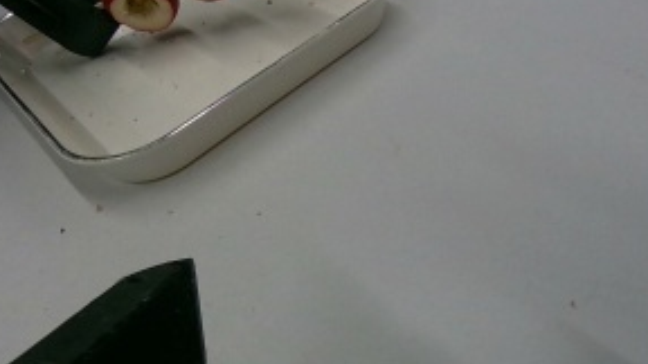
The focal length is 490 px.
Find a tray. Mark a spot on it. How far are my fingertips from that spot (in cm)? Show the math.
Where the fingertips would meet: at (426, 277), depth ≈ 11.2 cm
Tray: at (250, 95), depth ≈ 17.1 cm
Ahead = object depth - fingertip depth = 17.1 - 11.2 = 5.9 cm
Right of the fingertips ≈ -5.7 cm
Down from the fingertips ≈ -6.0 cm
Distance = √(ahead² + right² + down²) = √(5.9² + (-5.7)² + (-6.0)²) = 10.2 cm
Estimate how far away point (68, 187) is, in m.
0.178
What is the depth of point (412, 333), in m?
0.125
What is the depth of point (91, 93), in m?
0.207
